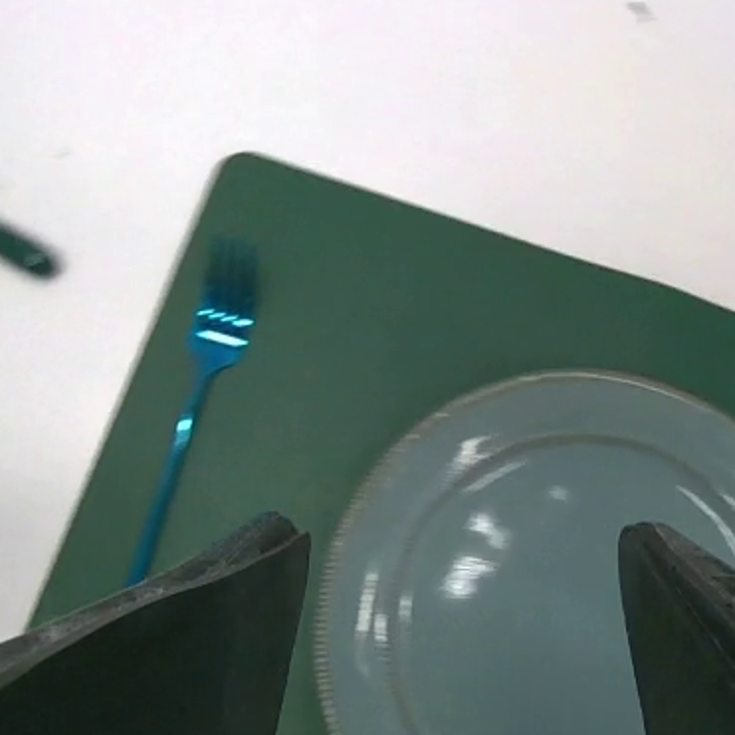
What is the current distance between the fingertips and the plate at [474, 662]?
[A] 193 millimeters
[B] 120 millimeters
[A]
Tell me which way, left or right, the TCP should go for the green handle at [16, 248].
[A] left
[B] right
[A]
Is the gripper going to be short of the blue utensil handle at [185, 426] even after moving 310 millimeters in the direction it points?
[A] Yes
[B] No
[B]
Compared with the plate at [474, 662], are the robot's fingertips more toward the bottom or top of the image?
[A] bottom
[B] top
[B]
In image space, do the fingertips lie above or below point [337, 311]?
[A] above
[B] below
[B]
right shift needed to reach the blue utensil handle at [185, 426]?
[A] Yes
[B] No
[B]
